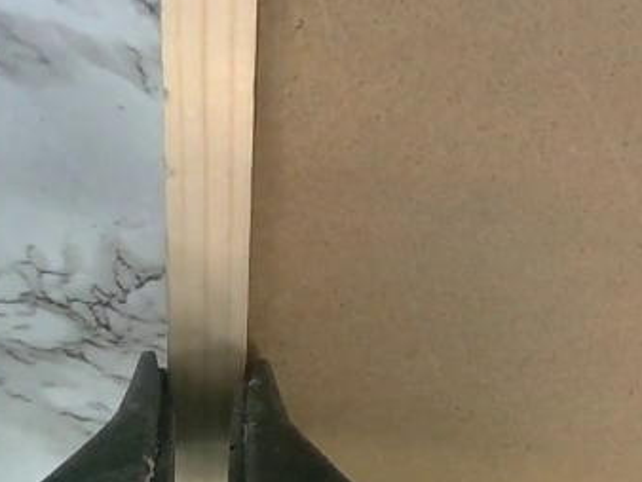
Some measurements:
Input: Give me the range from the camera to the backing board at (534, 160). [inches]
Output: 5.9 in
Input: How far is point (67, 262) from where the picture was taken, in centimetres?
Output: 20.0 cm
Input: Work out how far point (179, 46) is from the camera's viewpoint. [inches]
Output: 4.5 in
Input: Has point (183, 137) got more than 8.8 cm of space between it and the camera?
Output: yes
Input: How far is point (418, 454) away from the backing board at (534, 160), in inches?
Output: 2.8 in
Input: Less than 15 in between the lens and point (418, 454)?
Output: yes
